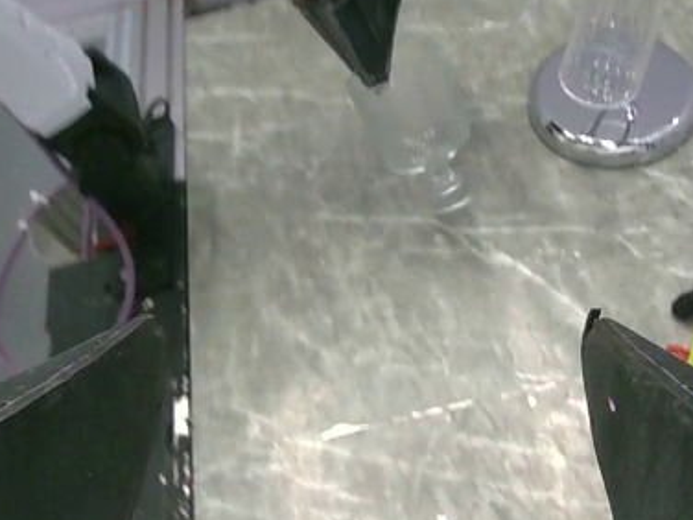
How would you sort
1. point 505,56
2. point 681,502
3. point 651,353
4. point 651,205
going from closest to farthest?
point 681,502 → point 651,353 → point 651,205 → point 505,56

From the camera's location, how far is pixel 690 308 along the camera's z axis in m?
0.508

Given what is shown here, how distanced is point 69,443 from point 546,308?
1.576 ft

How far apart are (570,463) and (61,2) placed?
73.4cm

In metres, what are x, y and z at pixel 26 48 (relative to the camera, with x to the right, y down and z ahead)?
(-0.221, -0.146, 0.512)

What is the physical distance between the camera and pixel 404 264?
23.50 inches

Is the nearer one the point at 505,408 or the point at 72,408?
the point at 72,408

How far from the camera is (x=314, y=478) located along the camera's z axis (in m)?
0.524

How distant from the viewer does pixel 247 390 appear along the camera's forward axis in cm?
57.1

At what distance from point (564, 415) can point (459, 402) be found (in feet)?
0.247

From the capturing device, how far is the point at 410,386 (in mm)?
543

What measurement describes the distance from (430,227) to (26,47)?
331 millimetres

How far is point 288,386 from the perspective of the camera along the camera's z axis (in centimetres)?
56.5

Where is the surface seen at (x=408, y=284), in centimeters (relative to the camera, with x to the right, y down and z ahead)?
(5.1, 2.0, 58.7)

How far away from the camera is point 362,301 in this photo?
589 mm

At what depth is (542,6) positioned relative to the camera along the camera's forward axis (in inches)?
28.13

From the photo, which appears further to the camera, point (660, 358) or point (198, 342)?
point (198, 342)

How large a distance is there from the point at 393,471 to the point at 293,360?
0.119 metres

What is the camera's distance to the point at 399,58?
20.65 inches

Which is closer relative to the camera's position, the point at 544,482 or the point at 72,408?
the point at 72,408

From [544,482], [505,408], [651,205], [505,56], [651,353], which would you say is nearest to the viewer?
[651,353]

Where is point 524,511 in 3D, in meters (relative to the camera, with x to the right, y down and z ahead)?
(0.119, 0.168, 0.480)

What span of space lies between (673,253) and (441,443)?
234 millimetres
